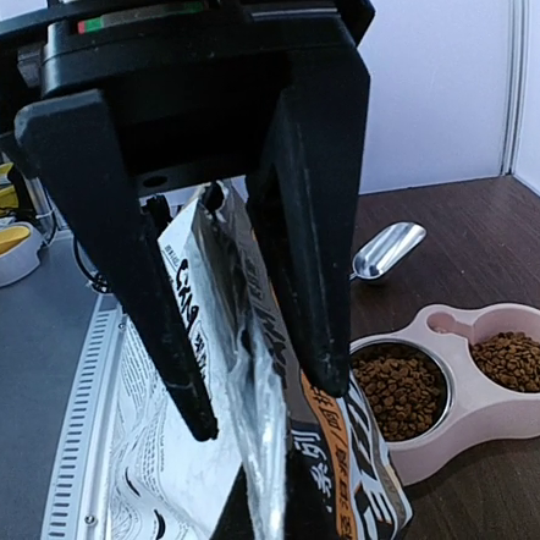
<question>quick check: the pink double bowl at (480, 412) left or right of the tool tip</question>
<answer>right</answer>
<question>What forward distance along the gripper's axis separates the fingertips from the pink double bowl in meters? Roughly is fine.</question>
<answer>0.17</answer>
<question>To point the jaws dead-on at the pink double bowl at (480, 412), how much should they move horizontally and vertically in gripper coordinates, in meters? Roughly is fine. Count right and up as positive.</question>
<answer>[0.19, -0.18]</answer>
